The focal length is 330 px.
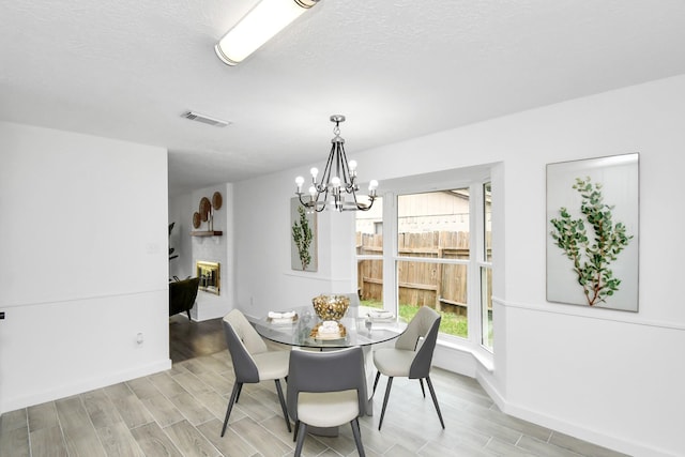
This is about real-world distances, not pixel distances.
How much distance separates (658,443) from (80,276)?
4700mm

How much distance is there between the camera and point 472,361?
133 inches

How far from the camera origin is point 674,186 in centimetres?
206

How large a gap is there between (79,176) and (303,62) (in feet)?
8.75

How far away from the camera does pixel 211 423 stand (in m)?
2.57

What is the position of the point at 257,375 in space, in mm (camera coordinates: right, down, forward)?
(-597, 1028, 2320)

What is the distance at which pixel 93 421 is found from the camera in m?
2.61

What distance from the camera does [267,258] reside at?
5285 millimetres

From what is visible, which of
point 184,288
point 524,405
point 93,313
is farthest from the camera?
point 184,288

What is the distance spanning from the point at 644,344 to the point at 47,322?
4.67 m

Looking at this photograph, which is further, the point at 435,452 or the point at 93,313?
the point at 93,313

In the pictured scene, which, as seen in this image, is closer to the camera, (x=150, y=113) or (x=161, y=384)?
(x=150, y=113)

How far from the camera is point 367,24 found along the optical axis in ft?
4.97

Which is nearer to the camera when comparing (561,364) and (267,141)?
(561,364)

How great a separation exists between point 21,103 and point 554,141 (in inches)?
154

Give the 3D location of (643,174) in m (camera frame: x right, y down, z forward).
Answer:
(1.96, -0.35, 2.15)

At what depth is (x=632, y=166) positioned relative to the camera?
7.13ft

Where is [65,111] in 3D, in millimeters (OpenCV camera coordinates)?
(-2151, -907, 2572)

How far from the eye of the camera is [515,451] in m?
2.21

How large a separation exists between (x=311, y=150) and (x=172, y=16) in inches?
92.1

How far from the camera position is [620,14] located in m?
1.47

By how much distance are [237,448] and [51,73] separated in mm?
2630

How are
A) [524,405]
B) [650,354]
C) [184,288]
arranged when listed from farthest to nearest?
[184,288] → [524,405] → [650,354]
